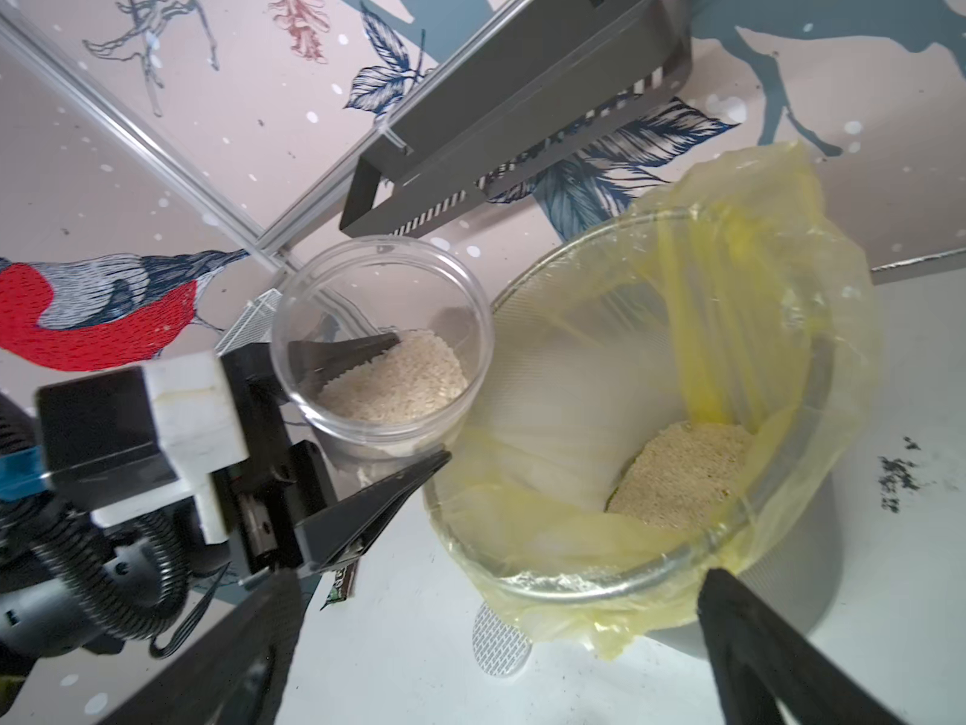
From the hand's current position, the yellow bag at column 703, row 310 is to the right.
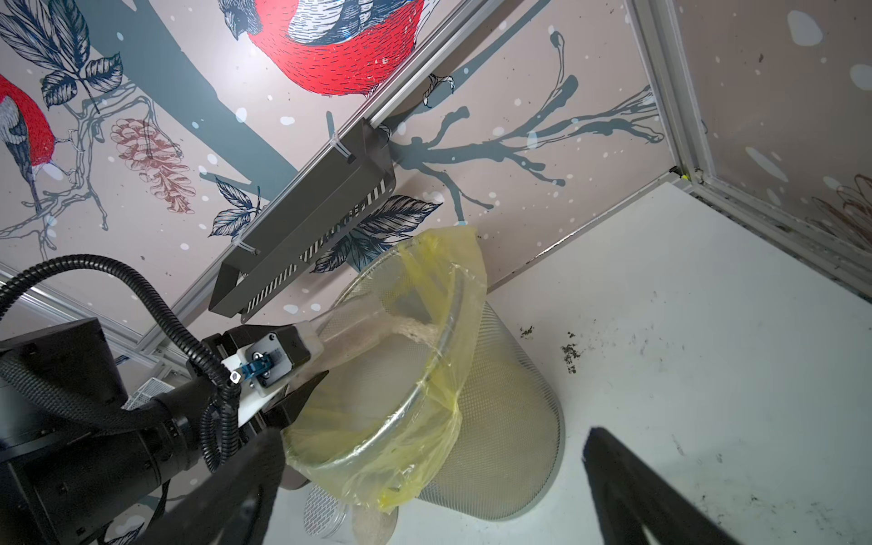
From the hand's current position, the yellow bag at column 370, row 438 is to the left.
